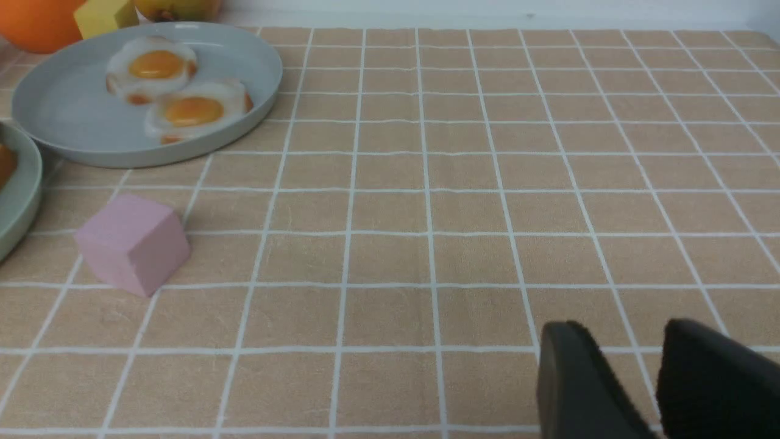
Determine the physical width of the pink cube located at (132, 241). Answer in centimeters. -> 5.3
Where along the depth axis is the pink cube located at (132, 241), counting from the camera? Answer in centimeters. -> 26.6
